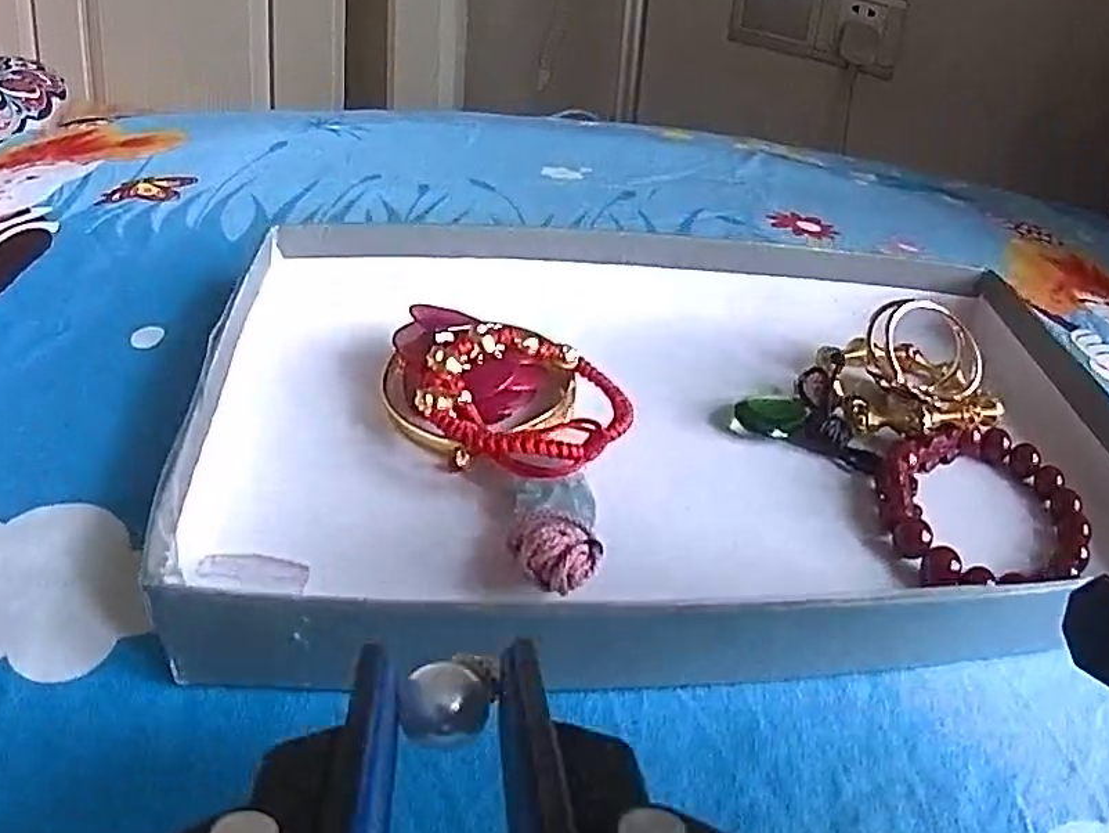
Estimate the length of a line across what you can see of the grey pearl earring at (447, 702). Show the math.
Real span ≈ 1.3 cm
Opposite edges: (447, 659), (447, 745)
Apparent span = 745 - 659 = 86 px
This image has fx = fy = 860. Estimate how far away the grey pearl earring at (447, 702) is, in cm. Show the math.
Depth = focal length * real span / apparent span = 860 * 1.3 / 86 = 13.0 cm
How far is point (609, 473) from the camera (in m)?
0.239
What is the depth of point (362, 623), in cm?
16.4
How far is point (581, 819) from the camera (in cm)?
7.8
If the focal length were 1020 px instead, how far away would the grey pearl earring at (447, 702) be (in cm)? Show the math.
Depth = focal length * real span / apparent span = 1020 * 1.3 / 86 = 15.4 cm
